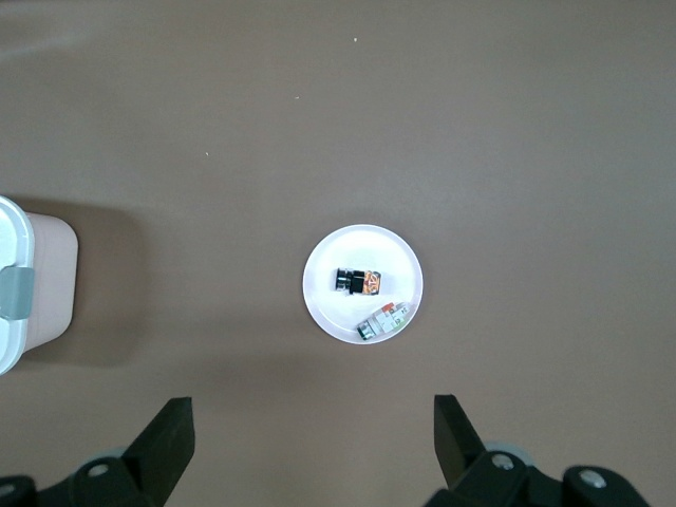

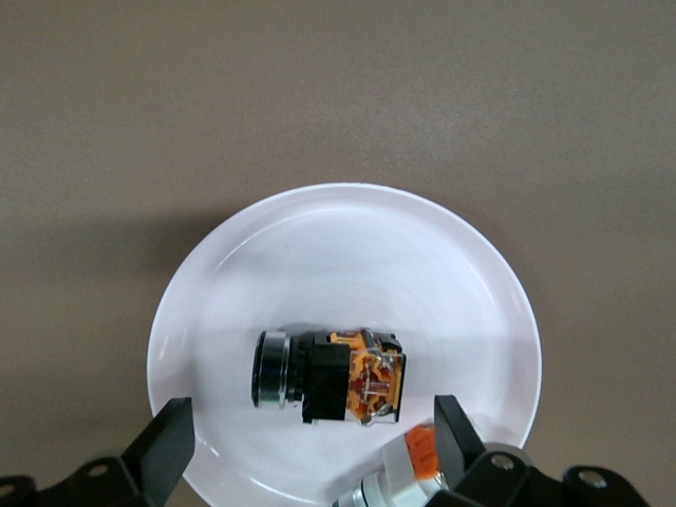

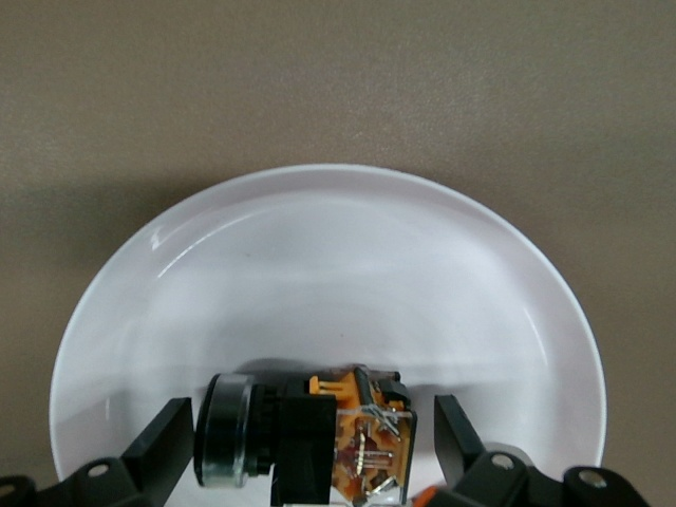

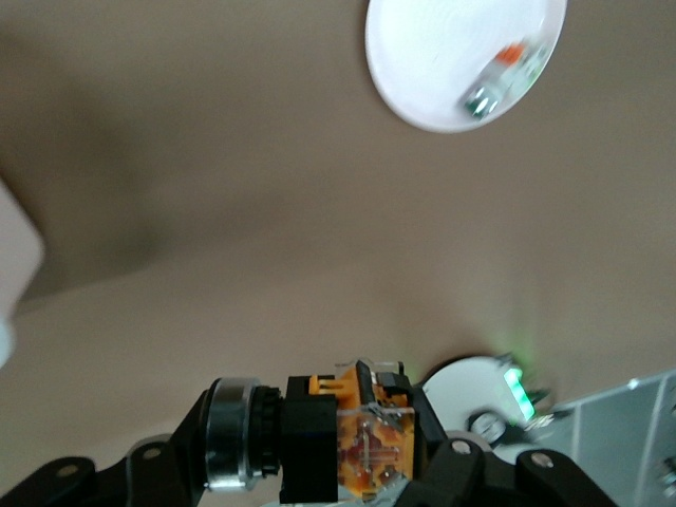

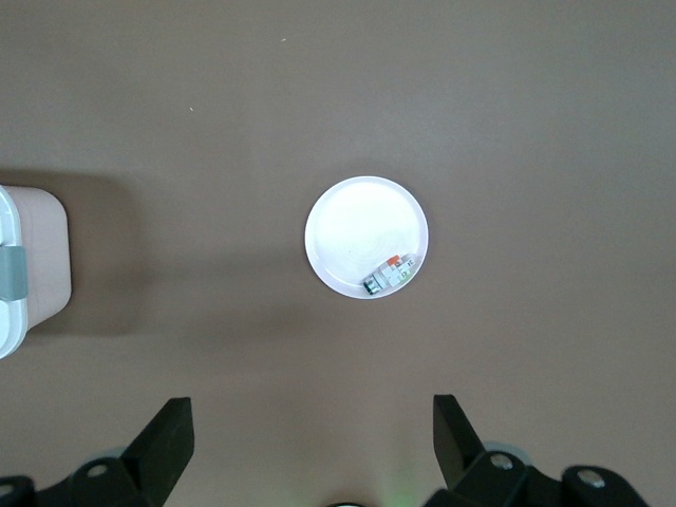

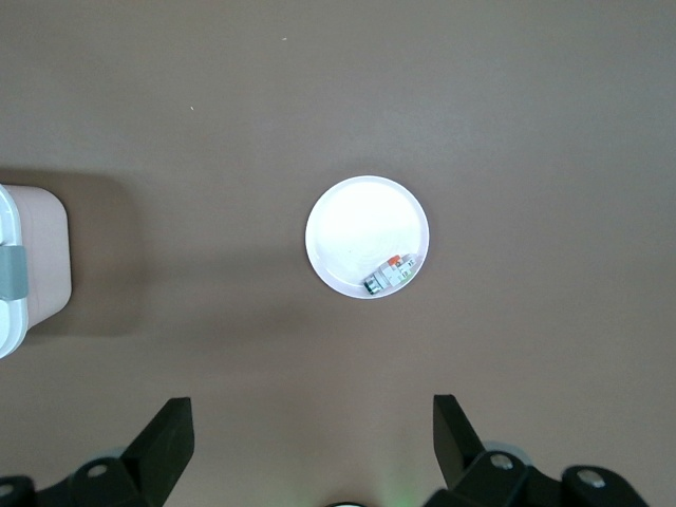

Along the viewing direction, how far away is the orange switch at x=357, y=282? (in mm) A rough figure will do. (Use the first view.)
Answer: Approx. 617 millimeters
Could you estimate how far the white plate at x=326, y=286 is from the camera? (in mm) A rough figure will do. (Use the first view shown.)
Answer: Approx. 641 millimeters
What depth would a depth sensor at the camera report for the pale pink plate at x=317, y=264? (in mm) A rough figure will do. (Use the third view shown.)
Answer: Approx. 138 millimeters
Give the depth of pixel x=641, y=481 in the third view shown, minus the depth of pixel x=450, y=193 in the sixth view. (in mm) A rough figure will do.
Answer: -451 millimeters
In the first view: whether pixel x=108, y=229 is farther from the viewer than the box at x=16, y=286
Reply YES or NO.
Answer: YES
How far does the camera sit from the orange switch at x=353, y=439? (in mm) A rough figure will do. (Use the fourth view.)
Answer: Approx. 120 millimeters
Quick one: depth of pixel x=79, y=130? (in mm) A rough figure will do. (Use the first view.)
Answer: Approx. 647 millimeters
